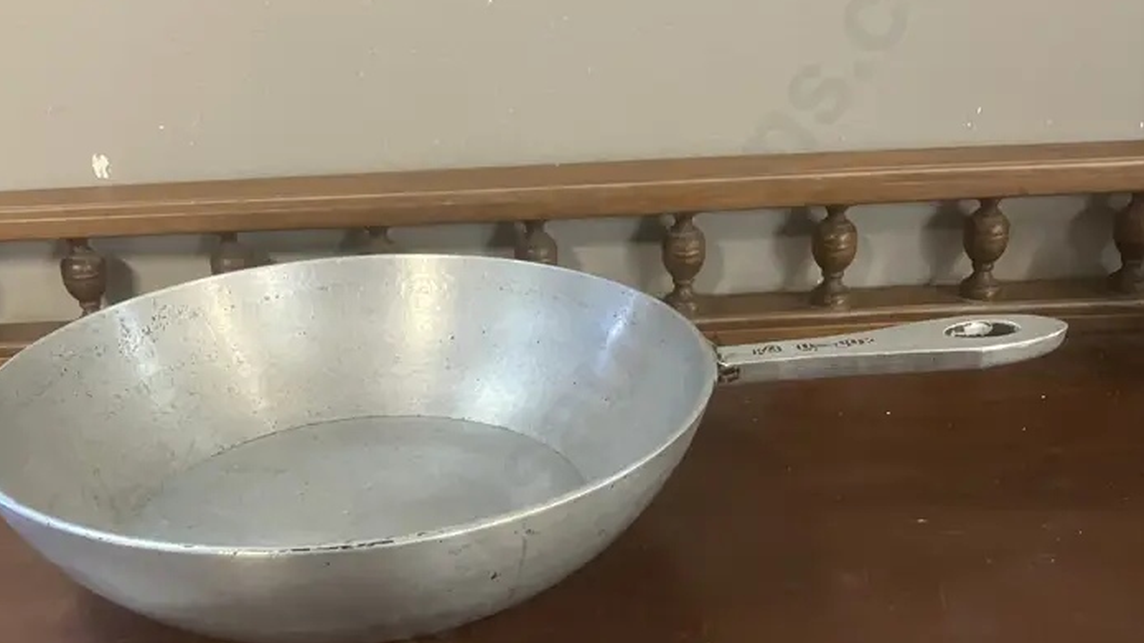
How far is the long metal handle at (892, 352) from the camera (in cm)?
59.5
